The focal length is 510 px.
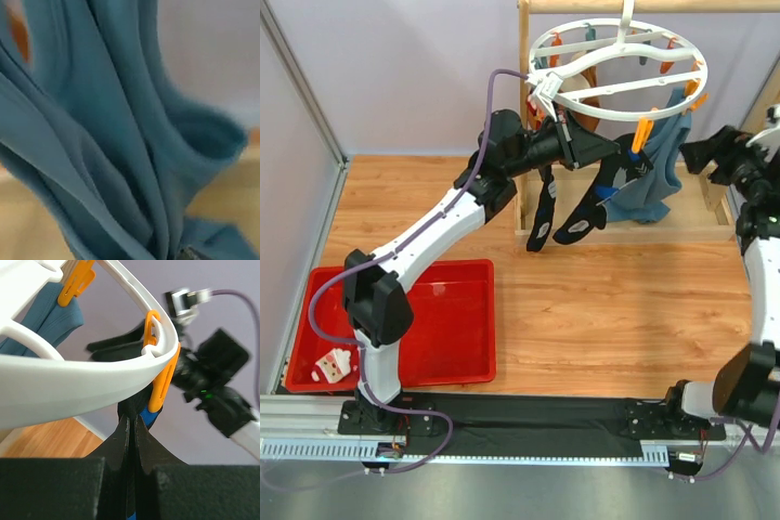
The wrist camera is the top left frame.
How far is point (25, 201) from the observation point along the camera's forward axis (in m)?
0.611

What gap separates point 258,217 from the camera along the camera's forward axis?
51.5 centimetres

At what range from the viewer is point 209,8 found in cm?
51.0

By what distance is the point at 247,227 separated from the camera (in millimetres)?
511

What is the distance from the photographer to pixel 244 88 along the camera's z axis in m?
0.580

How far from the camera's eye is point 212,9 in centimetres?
51.1

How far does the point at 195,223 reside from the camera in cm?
49.1

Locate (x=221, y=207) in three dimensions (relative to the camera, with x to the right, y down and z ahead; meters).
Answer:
(0.091, 0.080, 0.533)

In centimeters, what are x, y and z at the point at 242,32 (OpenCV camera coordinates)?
(10.5, -9.2, 52.7)

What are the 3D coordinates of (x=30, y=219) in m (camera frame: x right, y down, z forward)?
(-0.118, 0.107, 0.593)

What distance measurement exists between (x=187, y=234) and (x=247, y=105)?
181 mm

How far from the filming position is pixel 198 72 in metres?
0.568

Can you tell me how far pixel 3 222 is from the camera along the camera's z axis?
602 millimetres
